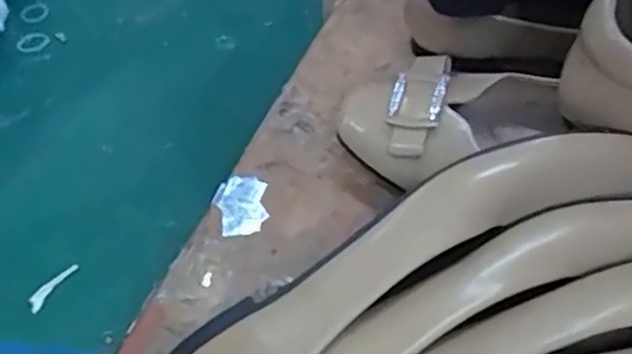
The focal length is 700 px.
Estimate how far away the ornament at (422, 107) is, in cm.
37.1
